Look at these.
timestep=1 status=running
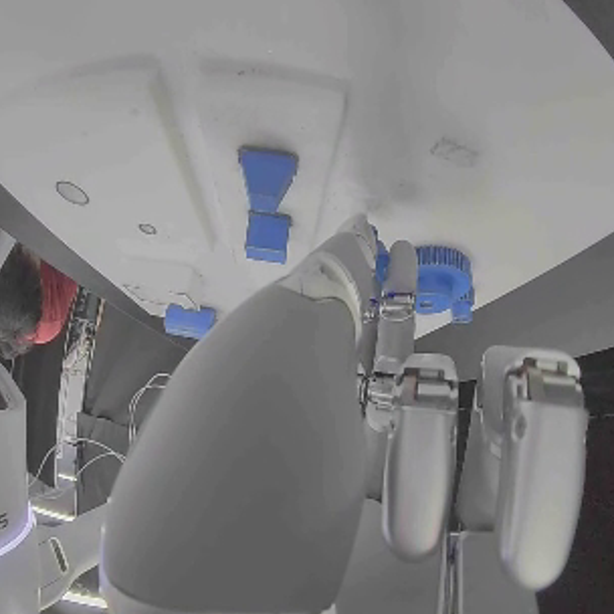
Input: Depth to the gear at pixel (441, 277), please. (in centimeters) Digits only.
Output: 15.0
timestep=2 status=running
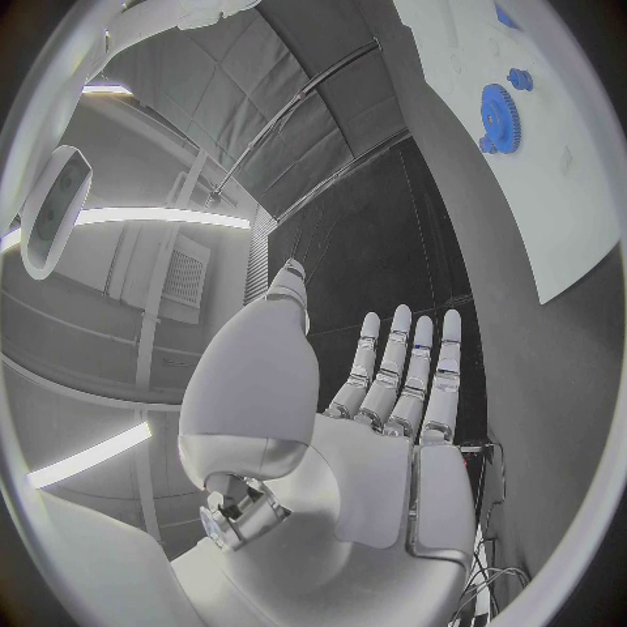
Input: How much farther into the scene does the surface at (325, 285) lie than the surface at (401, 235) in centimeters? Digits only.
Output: 23.3
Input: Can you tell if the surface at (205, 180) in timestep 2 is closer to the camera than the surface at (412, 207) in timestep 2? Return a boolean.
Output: false
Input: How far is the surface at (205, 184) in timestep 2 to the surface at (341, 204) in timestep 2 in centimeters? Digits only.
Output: 259.9
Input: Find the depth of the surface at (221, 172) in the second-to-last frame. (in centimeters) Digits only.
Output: 11.0
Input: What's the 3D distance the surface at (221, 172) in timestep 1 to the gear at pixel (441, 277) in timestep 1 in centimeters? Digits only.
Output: 12.5
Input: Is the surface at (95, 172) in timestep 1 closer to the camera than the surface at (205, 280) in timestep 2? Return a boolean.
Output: true
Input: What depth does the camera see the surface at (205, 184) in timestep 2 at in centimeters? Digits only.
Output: 229.0
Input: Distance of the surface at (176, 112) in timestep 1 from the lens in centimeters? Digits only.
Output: 8.5
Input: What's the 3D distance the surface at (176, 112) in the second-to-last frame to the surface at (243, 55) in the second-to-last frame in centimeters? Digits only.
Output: 3.3
